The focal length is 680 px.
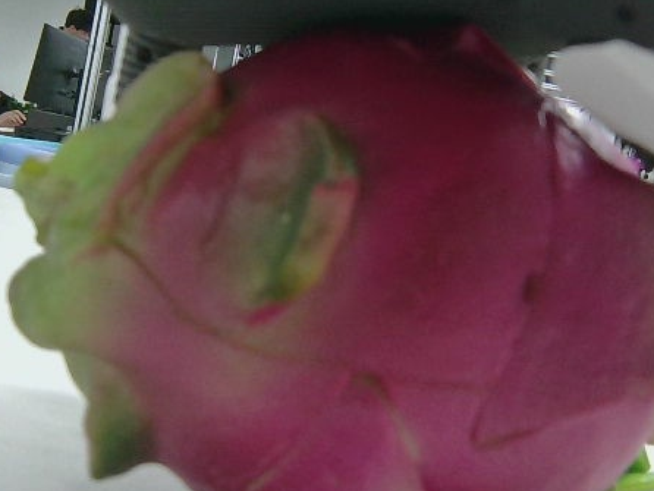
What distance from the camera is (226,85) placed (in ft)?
0.287

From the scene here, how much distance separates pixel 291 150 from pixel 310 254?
13mm

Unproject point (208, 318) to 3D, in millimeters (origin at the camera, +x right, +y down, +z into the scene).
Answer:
(-15, 9, 83)

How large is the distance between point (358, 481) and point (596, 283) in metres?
0.039

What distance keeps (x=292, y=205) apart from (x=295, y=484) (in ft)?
0.115

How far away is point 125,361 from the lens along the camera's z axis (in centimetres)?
8.7

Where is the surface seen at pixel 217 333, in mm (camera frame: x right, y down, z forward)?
(-13, 11, 84)

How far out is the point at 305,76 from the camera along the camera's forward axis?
0.085m

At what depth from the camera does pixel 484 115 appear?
83 mm

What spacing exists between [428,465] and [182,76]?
0.059 m

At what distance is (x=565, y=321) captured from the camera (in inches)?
3.42

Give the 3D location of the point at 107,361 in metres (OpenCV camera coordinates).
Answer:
(-0.028, 0.015, 0.088)

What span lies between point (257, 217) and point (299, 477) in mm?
33

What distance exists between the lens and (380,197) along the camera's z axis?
3.18 inches

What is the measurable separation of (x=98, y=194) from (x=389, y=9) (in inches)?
1.71

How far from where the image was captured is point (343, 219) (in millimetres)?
80

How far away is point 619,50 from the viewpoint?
0.269 ft

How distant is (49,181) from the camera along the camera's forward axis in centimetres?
8.9
